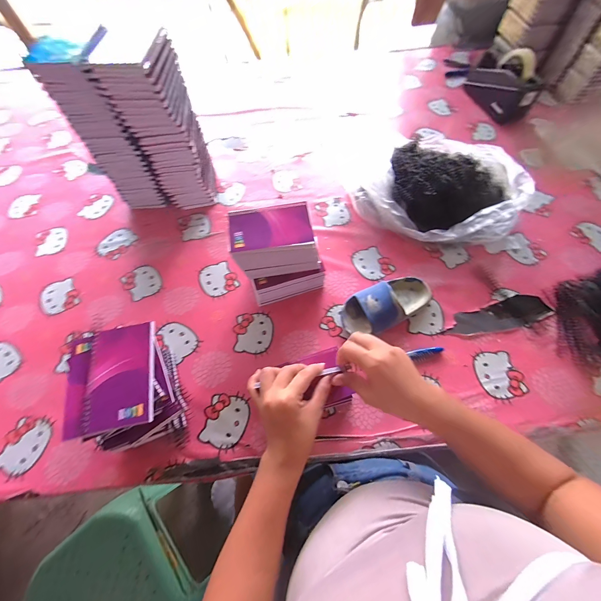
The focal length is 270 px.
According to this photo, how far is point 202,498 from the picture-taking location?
3.498ft

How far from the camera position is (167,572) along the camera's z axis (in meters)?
0.579

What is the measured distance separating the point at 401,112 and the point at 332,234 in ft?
1.594

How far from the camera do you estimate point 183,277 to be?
565mm

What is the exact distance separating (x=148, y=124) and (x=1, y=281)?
457 millimetres

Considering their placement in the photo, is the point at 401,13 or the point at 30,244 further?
the point at 401,13

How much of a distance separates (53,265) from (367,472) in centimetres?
72.6

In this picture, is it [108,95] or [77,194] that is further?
[77,194]

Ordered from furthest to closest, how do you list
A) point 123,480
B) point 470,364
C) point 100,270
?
1. point 100,270
2. point 470,364
3. point 123,480

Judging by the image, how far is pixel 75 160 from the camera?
73.4 centimetres

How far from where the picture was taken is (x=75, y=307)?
0.542 metres

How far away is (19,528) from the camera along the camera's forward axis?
1.062 meters

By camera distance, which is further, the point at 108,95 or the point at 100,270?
the point at 100,270

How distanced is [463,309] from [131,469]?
2.035 ft

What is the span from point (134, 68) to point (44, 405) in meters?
0.562

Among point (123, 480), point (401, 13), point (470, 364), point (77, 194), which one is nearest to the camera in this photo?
point (123, 480)

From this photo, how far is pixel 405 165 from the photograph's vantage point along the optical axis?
1.881 ft

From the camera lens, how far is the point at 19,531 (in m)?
1.062

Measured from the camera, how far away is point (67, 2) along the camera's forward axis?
1052 millimetres

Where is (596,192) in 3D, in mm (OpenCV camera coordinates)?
(694, -254, 640)

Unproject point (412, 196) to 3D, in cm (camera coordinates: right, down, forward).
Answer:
(22.3, -20.7, 54.4)

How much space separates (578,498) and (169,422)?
478mm

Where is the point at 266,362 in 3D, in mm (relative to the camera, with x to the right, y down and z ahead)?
(-60, 109, 482)
